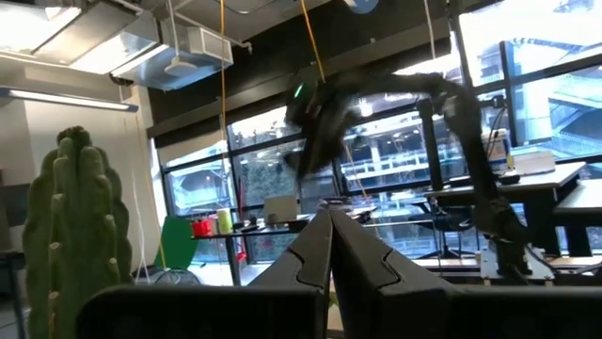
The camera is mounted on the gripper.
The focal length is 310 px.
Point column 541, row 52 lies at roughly 8.6 ft from the camera.
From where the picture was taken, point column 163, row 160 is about 13.8 ft away.
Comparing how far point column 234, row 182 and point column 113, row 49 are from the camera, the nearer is point column 113, row 49.
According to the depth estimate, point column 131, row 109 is 12.5 ft from the camera.
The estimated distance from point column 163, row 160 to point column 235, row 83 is 5.1 ft.
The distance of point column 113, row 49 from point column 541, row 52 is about 13.2 ft.
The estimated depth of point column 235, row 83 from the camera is 12.0 ft.
